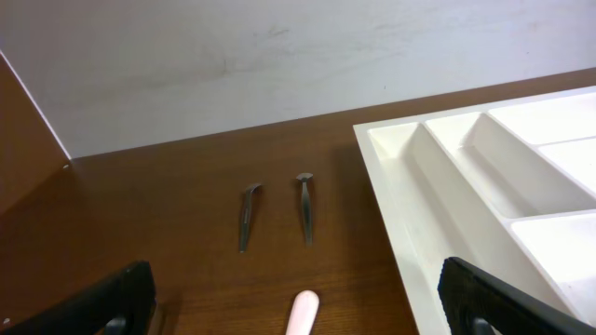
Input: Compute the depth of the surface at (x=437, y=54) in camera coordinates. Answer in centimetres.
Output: Depth: 55.7 cm.
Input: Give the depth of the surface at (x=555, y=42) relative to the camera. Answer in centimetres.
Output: The surface at (x=555, y=42) sits about 54.5 cm away.
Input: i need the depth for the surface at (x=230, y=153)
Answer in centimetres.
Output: Estimated at 54.4 cm.
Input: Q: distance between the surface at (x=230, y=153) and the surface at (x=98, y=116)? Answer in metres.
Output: It's about 0.310 m.
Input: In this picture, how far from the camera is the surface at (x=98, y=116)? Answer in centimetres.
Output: The camera is 61.7 cm from the surface at (x=98, y=116).
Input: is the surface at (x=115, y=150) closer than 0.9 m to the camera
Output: yes
